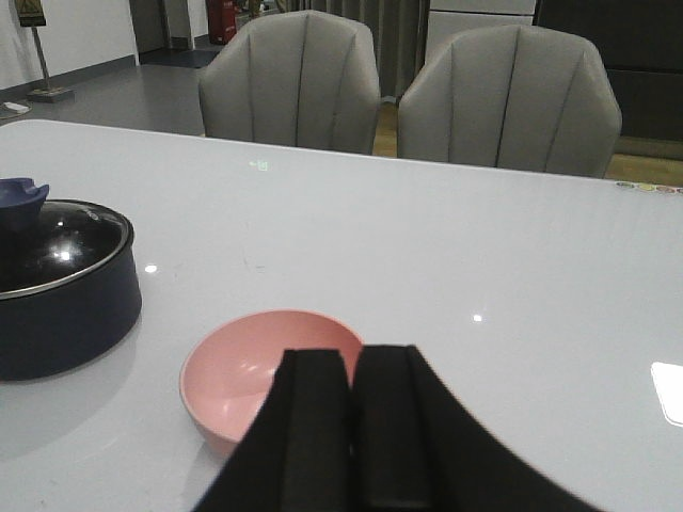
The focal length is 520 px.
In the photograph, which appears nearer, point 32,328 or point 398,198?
point 32,328

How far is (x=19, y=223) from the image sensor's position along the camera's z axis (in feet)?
1.43

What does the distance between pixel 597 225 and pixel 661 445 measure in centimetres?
36.6

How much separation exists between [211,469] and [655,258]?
21.52 inches

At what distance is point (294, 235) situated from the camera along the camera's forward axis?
26.02 inches

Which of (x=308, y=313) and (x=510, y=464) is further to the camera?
(x=308, y=313)

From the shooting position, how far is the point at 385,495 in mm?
71

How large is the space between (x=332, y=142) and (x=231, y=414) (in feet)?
3.55

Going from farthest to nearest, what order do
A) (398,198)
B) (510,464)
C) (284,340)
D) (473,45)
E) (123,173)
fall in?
(473,45) → (123,173) → (398,198) → (284,340) → (510,464)

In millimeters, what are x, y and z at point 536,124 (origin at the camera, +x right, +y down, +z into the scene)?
(455, -275, 1216)

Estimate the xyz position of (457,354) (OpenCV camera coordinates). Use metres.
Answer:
(0.107, 0.100, 0.473)

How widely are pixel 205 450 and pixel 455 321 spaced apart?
0.852ft

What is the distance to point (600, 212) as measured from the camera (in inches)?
28.81

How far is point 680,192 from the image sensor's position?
79.1 cm

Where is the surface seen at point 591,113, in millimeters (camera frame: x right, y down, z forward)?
(536, -275, 1122)

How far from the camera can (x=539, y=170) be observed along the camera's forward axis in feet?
4.06

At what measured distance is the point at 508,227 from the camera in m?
0.69

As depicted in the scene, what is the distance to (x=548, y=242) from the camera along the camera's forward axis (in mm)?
655

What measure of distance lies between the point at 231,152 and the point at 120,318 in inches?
20.23

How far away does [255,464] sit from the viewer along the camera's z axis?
0.248ft

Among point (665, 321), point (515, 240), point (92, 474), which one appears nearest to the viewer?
point (92, 474)

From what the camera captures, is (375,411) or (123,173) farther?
(123,173)

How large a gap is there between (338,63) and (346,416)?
52.39 inches
